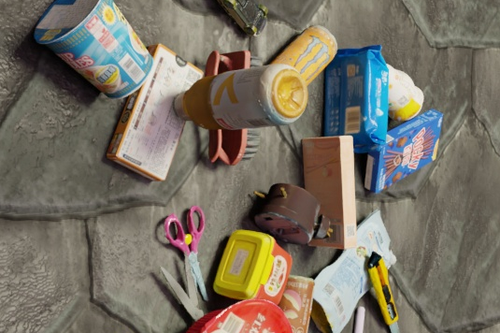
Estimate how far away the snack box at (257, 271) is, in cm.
113.6
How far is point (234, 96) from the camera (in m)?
0.961
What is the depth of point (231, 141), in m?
1.073
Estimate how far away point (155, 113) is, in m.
1.038
